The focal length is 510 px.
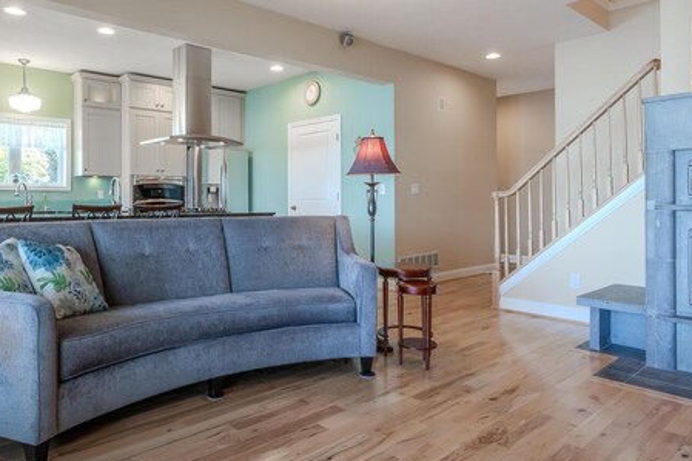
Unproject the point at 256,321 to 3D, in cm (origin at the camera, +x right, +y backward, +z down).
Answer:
(-48, -269, 48)

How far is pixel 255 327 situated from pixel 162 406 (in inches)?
23.3

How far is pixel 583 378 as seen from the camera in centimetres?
307

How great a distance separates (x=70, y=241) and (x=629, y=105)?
510 cm

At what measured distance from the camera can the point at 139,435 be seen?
2.19 metres

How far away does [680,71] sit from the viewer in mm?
3928

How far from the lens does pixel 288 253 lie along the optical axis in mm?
3294

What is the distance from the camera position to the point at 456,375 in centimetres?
305

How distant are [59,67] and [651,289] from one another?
653 centimetres

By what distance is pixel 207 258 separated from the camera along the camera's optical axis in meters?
3.01

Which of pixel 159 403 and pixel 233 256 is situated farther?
pixel 233 256

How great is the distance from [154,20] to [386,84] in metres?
2.78

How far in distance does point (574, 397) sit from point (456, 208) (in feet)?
13.5

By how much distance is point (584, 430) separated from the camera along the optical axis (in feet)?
7.78

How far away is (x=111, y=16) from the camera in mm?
3499

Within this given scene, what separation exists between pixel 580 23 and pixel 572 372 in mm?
3599

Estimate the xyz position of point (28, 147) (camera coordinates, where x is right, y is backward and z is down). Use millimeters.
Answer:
(-4064, -6111, -1064)

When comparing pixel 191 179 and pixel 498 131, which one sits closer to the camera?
pixel 191 179

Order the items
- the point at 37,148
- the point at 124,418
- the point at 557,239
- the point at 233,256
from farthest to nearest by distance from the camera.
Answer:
the point at 37,148
the point at 557,239
the point at 233,256
the point at 124,418

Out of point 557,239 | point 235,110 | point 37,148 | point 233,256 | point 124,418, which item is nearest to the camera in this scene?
point 124,418

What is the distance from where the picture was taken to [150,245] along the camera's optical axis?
9.19 ft

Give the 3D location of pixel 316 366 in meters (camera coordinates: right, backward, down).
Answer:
(-0.19, -3.18, 0.84)

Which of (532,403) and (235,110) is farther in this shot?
(235,110)
